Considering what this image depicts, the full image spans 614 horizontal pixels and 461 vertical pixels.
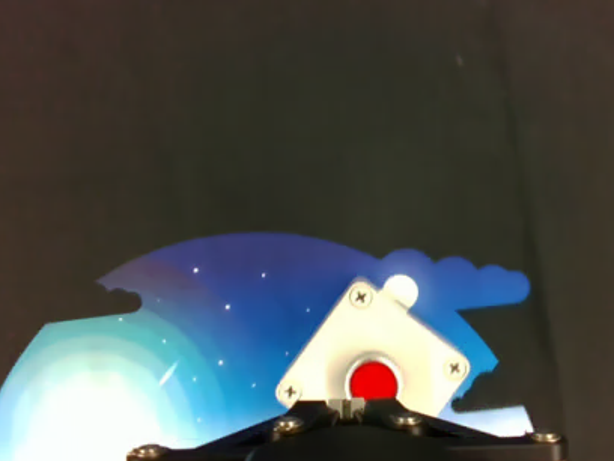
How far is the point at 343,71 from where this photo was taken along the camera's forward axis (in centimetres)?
42.7

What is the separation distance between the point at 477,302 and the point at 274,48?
0.203 meters

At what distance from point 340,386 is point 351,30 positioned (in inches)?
8.71

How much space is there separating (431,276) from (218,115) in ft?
0.549

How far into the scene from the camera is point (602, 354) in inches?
16.13

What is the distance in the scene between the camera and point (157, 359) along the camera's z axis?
434mm

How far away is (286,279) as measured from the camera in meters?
0.428

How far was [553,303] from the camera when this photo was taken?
1.354 ft

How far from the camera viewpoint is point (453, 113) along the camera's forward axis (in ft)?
1.380

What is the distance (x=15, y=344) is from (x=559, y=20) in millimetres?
396

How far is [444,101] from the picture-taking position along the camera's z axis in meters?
0.421

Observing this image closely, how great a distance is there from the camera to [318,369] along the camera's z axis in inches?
13.51

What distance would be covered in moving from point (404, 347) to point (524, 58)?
203 mm

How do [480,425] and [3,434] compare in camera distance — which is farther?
[3,434]

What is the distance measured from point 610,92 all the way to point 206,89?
25.1 centimetres

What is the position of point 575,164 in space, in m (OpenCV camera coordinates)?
(0.167, -0.041, 0.413)

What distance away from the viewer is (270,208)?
42.9 cm

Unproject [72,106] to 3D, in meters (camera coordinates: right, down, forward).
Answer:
(-0.147, -0.078, 0.441)

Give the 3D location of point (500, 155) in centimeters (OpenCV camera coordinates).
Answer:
(12.0, -4.6, 41.7)
